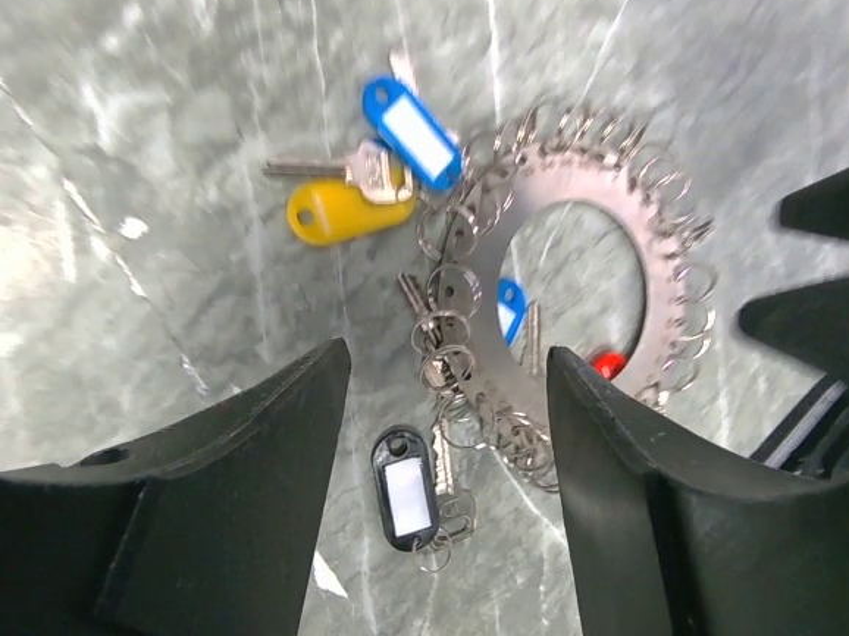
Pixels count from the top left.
[INFO] camera depth of the blue key seen at [397, 113]: 21.2cm.
[INFO] longest side of the blue key seen at [397, 113]: 4.9cm.
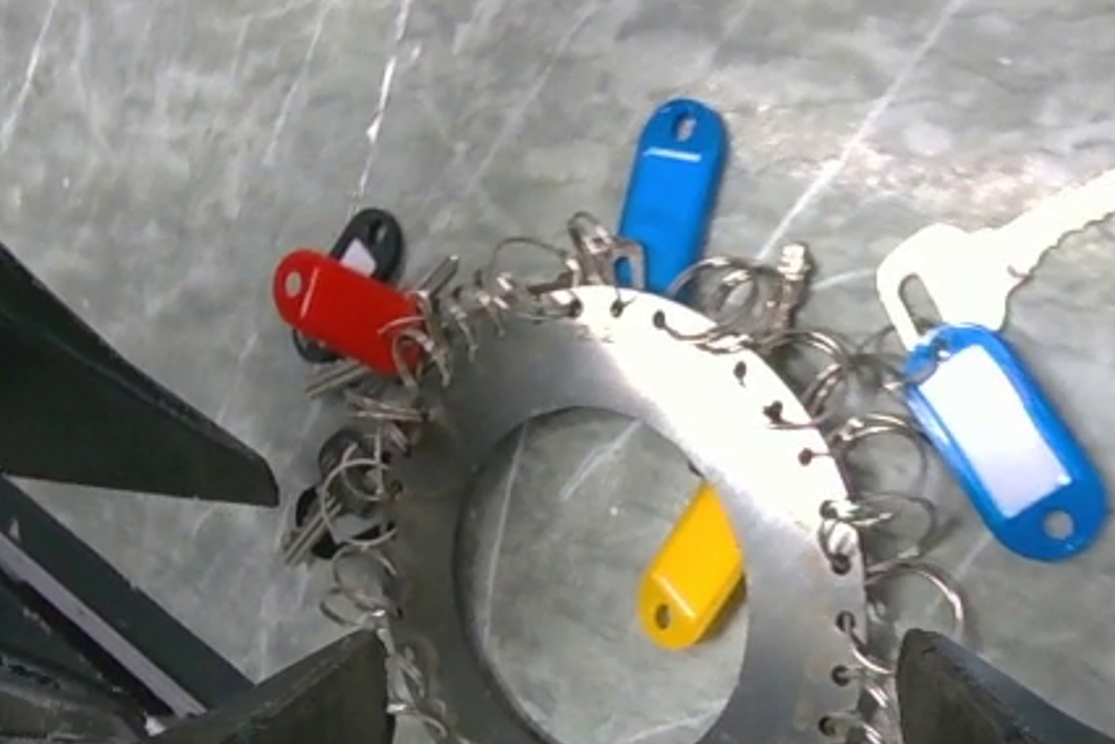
[INFO] camera depth of the grey metal disc seen at [613, 362]: 23.0cm.
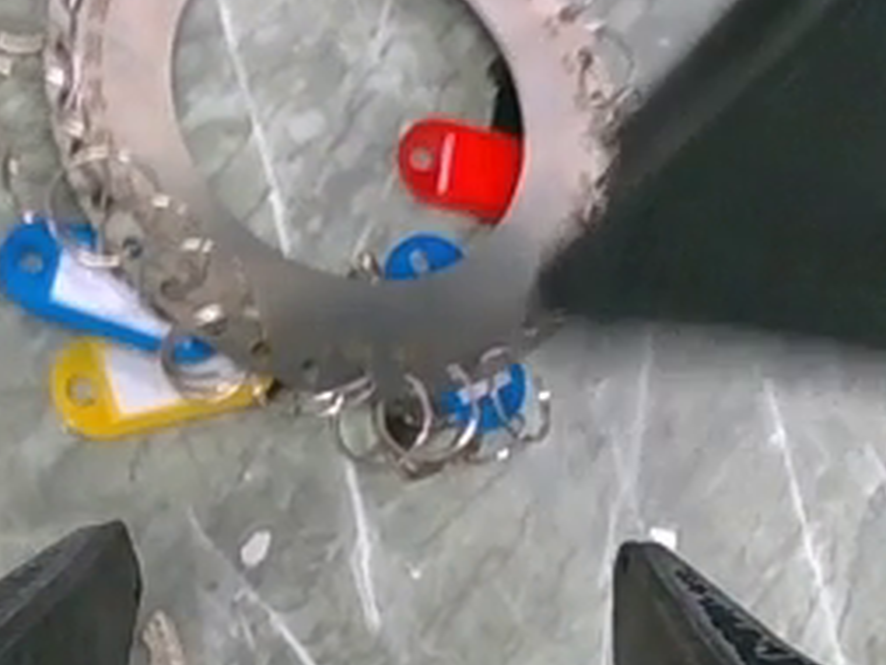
[INFO] camera depth of the red-headed key seen at [464, 166]: 33.1cm.
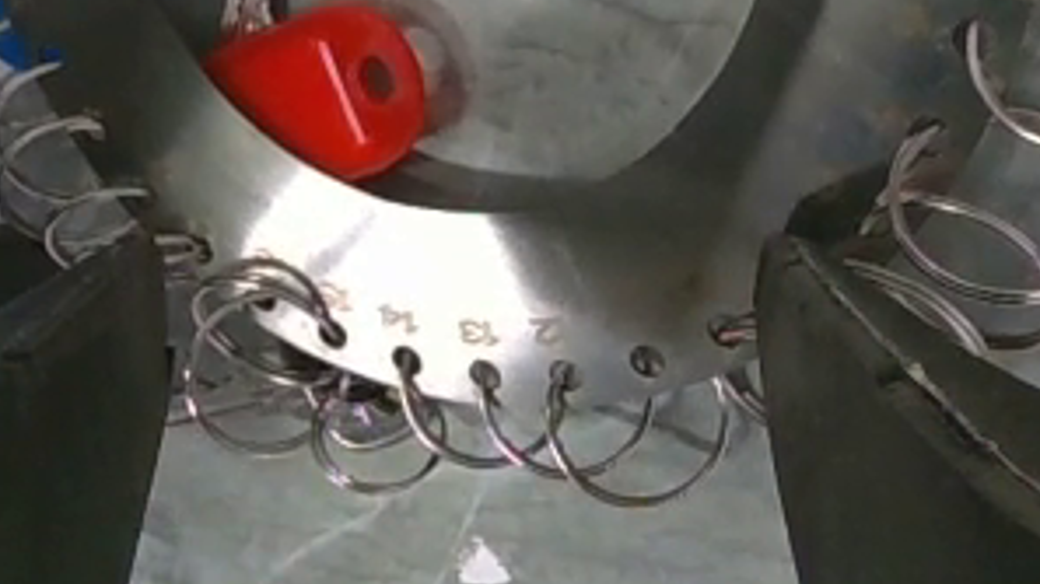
[INFO] camera depth of the red-headed key seen at [327, 78]: 17.3cm.
